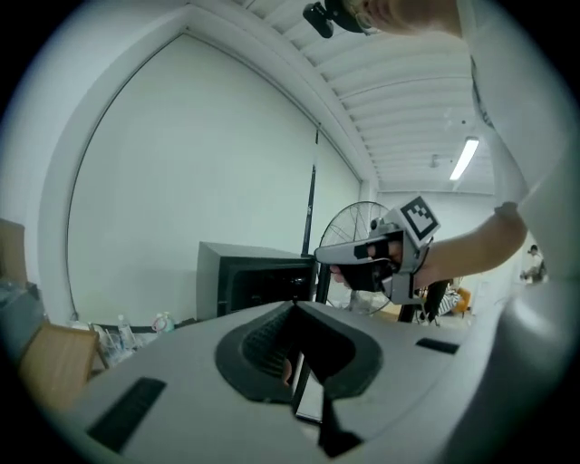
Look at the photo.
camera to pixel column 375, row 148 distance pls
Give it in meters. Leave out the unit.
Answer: 2.09
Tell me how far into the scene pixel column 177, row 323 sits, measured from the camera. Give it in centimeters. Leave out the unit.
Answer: 57
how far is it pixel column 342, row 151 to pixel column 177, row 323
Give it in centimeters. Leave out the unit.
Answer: 285
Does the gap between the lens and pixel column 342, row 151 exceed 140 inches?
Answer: no
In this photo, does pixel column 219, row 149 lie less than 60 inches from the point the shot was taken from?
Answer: yes
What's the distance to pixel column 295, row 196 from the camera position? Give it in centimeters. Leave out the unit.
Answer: 132
